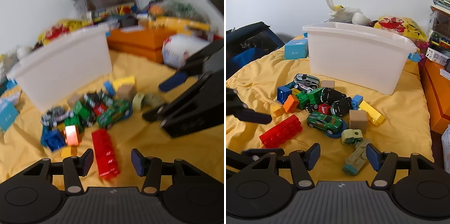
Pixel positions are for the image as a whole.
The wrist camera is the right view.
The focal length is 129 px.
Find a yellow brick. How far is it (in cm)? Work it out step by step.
Location: (372, 113)
Edge pixels: (359, 104), (381, 122)
Size in the image = √((381 − 359)² + (122 − 104)²) = 28 px
Actual size ≈ 5.3 cm
Depth = focal length × actual size / size in the image = 129 × 5.3 / 28 = 24.4 cm
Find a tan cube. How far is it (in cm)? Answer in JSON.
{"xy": [358, 120], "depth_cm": 20.4}
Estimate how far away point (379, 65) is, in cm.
26.0
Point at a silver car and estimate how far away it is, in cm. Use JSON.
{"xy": [306, 82], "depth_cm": 28.4}
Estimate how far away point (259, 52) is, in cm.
61.7
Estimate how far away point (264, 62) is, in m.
0.37
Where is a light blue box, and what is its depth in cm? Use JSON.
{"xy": [296, 49], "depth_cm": 39.2}
